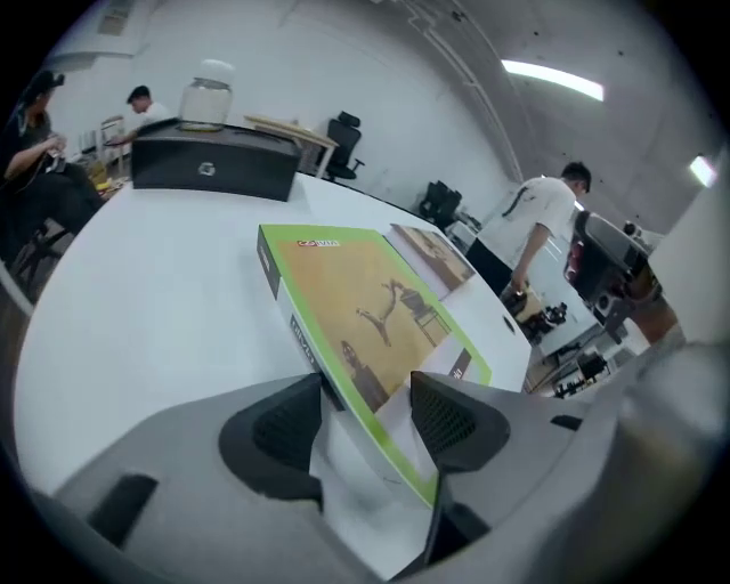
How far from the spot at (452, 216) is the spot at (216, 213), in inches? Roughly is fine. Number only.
175
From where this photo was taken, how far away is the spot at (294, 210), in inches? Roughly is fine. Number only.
9
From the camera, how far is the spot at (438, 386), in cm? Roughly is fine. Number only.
7
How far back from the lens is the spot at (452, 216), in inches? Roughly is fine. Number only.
142
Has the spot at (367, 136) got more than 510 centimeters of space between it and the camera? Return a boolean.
False
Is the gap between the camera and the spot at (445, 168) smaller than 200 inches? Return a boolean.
True
